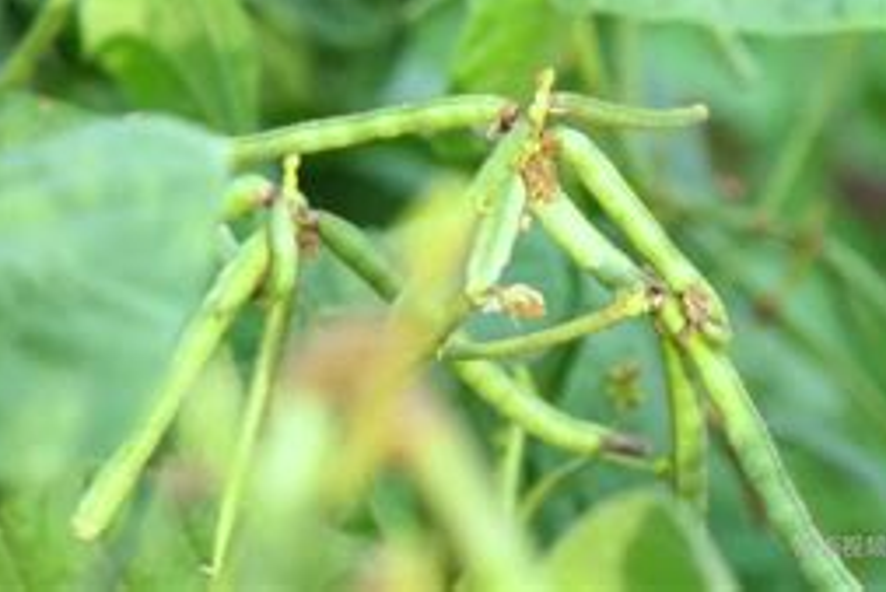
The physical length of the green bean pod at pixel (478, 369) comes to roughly 0.078 meters.
